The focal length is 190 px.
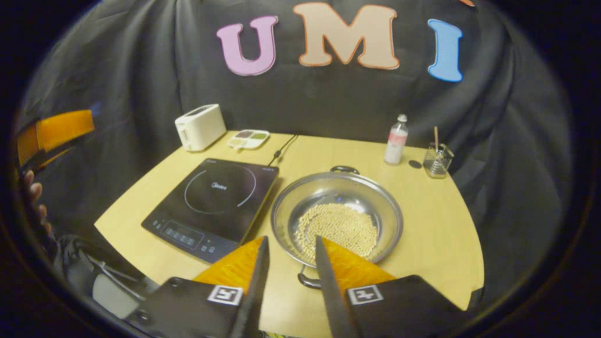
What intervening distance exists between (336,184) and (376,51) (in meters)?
0.548

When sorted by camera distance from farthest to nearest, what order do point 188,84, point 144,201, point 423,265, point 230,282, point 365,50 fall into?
point 188,84 → point 365,50 → point 144,201 → point 423,265 → point 230,282

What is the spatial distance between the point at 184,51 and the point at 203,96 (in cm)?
29.0

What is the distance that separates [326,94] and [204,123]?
1.641 ft

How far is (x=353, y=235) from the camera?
1.214 feet

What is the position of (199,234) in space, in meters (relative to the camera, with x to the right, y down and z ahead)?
(-0.195, 0.148, 0.308)

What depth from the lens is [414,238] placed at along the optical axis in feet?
1.170

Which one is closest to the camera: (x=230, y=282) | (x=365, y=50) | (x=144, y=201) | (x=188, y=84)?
(x=230, y=282)

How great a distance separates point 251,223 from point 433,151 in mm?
631

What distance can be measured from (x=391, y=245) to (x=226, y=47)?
0.889m

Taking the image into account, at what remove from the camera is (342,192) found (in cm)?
44.3

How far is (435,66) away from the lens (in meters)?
0.463

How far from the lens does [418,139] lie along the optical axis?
0.699 meters

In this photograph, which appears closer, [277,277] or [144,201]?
[277,277]

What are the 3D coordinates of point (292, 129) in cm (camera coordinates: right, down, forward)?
(-3.4, -19.2, 79.5)

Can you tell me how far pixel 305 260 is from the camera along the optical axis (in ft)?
0.985

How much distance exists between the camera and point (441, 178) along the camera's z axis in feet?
1.782

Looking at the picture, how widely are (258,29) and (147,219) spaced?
2.554 ft

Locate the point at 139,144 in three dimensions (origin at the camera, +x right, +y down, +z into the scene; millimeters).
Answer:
(-841, -135, 707)

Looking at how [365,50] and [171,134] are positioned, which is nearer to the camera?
[365,50]

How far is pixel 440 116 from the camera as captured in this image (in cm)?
59.4

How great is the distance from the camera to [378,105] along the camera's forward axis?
64.6 centimetres

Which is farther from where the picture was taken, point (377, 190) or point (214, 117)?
point (214, 117)
